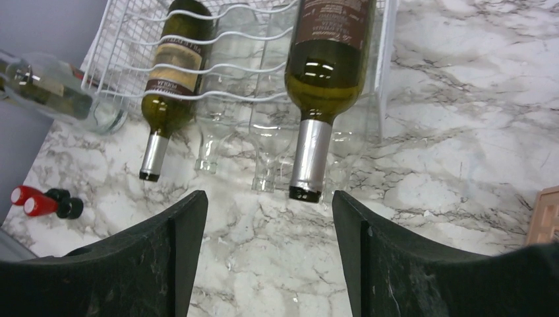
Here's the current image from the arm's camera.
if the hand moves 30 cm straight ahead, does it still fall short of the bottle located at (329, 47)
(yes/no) No.
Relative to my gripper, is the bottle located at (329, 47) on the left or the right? Right.
